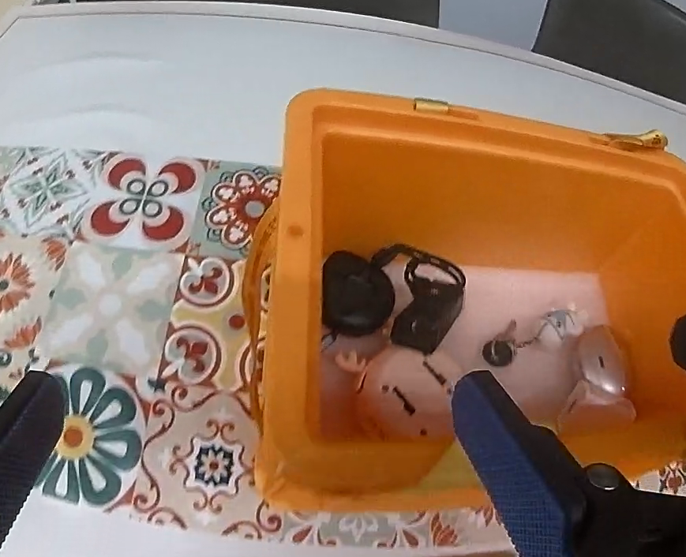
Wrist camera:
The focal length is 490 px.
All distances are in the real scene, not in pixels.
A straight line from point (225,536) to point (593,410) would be 247 millimetres long.
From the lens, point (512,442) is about 91 millimetres away.
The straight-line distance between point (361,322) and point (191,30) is 427 millimetres.
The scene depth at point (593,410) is 292 millimetres.
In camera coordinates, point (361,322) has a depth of 306 millimetres.
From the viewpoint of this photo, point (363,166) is 270 millimetres away.
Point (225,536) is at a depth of 253 millimetres.
